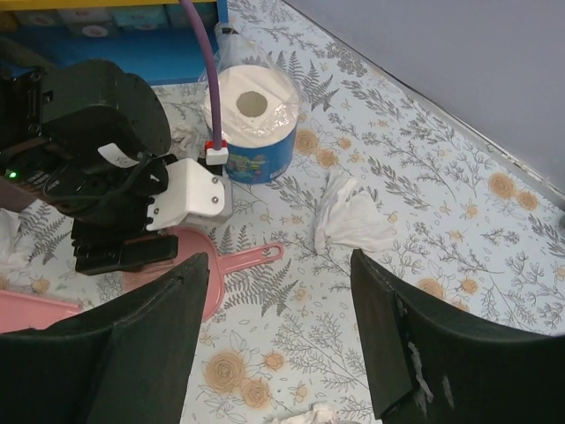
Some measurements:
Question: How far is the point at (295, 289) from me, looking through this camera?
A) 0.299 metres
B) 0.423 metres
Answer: B

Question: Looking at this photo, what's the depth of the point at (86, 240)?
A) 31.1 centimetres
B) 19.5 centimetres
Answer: A

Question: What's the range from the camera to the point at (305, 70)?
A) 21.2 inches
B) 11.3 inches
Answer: A

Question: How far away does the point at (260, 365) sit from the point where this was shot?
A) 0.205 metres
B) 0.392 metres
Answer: B

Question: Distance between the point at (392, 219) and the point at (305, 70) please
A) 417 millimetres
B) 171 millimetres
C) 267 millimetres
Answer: C

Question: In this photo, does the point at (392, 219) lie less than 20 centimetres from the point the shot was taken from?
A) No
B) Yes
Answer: A

